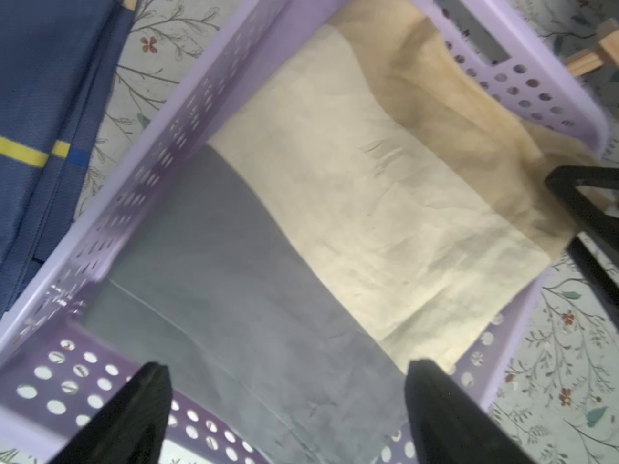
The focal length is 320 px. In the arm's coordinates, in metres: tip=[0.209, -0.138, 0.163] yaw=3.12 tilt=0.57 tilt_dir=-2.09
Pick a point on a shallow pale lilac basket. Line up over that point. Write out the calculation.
Shallow pale lilac basket: at (41, 351)
Where the gripper would land: (237, 294)
Gap right in the picture: about -0.103 m
Gap up in the picture: about -0.028 m
Picture right, in the arm's axes = (cos(yaw), sin(yaw)) = (cos(3.12), sin(3.12)) = (-1.000, 0.022)
Picture up, in the arm's axes = (-sin(yaw), cos(yaw)) = (-0.022, -1.000)
Move = gap right * picture right + gap up * picture up = -0.103 * (-1.000, 0.022) + (-0.028) * (-0.022, -1.000) = (0.104, 0.026) m
Target = tip + move = (0.209, -0.138) + (0.104, 0.026) = (0.313, -0.112) m
Length of the move = sqrt(0.104^2 + 0.026^2) = 0.107 m
Lined up already (within 0.02 m)? 0.107 >= 0.02, so no
